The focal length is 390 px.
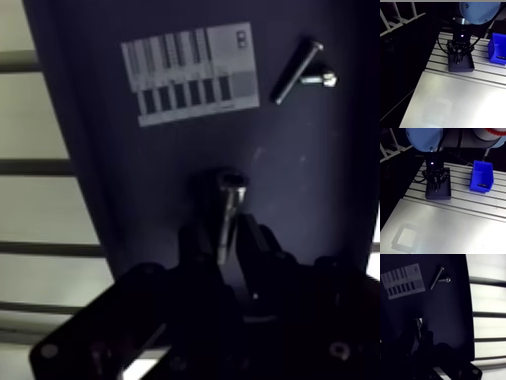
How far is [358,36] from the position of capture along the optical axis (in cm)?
14.1

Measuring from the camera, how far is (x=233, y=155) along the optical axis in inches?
6.68

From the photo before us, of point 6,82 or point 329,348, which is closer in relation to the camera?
point 329,348

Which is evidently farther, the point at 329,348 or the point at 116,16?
the point at 116,16

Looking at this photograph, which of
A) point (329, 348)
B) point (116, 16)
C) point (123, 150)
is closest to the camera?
point (329, 348)

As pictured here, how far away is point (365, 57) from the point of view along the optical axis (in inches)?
5.63

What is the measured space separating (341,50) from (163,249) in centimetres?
12.6

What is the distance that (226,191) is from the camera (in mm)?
163

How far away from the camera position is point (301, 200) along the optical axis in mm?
187

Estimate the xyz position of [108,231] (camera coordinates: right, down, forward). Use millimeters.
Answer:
(-35, 18, 163)

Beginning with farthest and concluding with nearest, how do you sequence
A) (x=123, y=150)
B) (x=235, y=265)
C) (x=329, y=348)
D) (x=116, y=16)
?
(x=235, y=265)
(x=123, y=150)
(x=116, y=16)
(x=329, y=348)

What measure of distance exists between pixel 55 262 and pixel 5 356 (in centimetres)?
9.6

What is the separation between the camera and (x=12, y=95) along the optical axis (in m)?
0.149

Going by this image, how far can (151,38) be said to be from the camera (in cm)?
13.8

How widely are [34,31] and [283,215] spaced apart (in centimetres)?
14.1

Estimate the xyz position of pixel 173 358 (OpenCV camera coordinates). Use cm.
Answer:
(-0.4, 4.3, 9.3)

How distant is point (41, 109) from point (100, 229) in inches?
2.27

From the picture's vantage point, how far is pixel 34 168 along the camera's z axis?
0.567 ft

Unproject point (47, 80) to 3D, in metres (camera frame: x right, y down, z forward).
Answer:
(-0.046, -0.036, 0.116)

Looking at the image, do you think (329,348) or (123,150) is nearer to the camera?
(329,348)

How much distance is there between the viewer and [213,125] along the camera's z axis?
16.1cm

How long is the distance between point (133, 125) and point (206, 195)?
4.8cm

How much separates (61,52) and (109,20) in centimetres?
2.2
